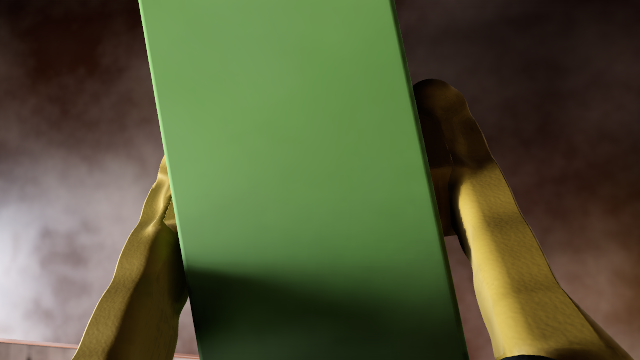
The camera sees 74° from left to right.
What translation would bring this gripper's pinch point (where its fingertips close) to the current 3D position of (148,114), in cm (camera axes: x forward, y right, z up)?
(7.2, -8.1, 2.2)

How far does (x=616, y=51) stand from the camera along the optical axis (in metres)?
0.178

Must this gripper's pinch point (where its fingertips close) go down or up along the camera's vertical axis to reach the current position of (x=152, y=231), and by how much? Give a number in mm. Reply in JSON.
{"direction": "down", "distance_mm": 22}

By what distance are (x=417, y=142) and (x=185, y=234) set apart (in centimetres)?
5.6

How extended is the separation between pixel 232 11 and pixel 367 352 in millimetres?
81

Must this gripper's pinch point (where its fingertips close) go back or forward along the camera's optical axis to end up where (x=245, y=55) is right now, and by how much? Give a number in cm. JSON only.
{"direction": "back", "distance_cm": 3.8}

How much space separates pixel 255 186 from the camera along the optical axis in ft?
0.314

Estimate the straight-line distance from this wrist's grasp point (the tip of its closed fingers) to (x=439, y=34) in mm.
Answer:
94

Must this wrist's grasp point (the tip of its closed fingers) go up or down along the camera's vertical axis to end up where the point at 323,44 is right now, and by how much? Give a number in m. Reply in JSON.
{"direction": "up", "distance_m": 0.020}

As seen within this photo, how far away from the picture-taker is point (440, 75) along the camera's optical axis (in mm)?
188

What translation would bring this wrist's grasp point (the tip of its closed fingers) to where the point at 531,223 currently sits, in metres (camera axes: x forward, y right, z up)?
(0.045, 0.091, -0.028)

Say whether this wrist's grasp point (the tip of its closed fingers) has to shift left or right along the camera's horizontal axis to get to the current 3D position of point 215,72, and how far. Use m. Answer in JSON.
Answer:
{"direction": "left", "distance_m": 0.022}

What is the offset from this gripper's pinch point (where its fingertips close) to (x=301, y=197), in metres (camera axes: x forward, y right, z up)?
(-0.042, -0.002, -0.013)

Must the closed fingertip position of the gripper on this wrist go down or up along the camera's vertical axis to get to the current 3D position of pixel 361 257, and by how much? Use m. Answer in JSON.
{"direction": "down", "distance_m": 0.026}

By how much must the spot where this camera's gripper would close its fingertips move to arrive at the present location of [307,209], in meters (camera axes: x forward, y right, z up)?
(-0.042, -0.001, -0.016)

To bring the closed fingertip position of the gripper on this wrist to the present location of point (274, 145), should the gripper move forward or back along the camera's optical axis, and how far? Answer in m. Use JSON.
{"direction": "back", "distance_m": 0.040}

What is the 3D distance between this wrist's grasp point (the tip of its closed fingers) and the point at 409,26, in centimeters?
9.1

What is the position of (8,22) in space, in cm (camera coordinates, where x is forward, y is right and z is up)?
(22.1, -16.1, 8.1)

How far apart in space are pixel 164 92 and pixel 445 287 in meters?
0.076

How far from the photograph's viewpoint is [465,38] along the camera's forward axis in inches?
7.36
